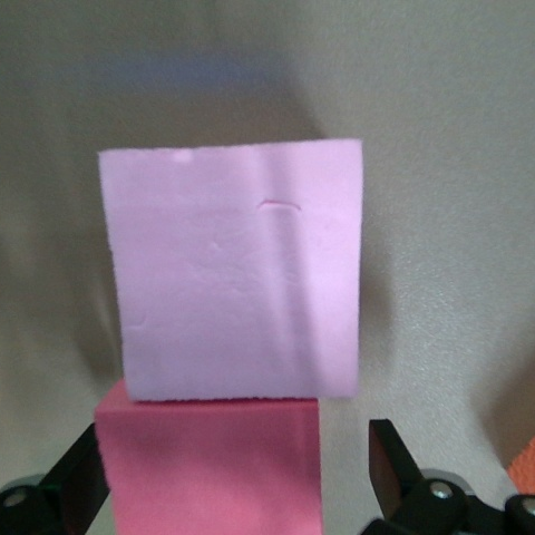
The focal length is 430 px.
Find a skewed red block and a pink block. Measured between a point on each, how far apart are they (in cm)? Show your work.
Skewed red block: pixel (230, 467), depth ≈ 11.4 cm
Pink block: pixel (235, 240), depth ≈ 10.1 cm
Gap across the image ≈ 5.9 cm
Depth gap = 11.4 - 10.1 = 1.3 cm
Total distance = sqrt(gap across the image^2 + depth gap^2) = sqrt(5.9^2 + 1.3^2) = 6.0 cm
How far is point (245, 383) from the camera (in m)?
0.109
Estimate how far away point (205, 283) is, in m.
0.104
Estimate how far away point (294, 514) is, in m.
0.117
